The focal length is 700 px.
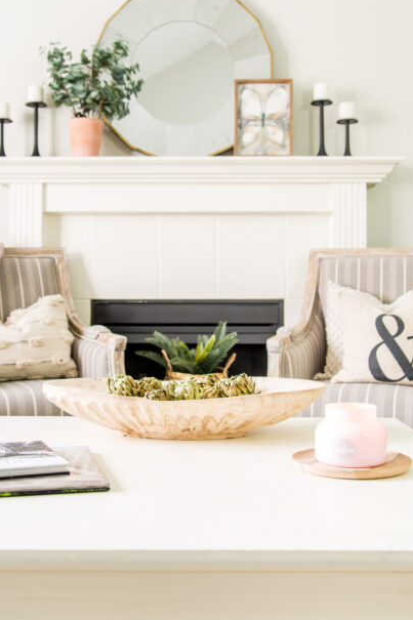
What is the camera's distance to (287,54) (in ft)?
10.2

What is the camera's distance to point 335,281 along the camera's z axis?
268 cm

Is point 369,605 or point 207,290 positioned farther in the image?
point 207,290

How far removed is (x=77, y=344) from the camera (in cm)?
255

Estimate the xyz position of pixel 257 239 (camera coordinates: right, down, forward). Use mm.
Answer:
(220, -304, 3003)

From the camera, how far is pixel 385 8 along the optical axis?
10.2 ft

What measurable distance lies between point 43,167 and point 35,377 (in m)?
0.98

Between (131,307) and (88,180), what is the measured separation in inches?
22.4

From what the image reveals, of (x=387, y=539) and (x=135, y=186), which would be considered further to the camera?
(x=135, y=186)

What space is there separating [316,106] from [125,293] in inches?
46.2

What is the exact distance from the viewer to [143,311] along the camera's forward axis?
300 cm

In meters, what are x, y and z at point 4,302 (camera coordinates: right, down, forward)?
(-0.77, -0.03, 2.66)

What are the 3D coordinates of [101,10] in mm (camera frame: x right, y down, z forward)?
(-468, -1339, 3087)

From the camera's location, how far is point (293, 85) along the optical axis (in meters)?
3.09

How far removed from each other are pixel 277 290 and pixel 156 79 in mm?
1085

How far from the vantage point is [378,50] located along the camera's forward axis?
310 centimetres

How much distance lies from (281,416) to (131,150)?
2119 millimetres

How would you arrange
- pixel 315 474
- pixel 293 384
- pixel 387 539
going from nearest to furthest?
1. pixel 387 539
2. pixel 315 474
3. pixel 293 384

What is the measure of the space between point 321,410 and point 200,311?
107 centimetres

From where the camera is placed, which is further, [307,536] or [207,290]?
[207,290]

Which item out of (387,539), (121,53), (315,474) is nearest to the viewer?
(387,539)

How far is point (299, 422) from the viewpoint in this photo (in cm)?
147

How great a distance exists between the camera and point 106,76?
310cm
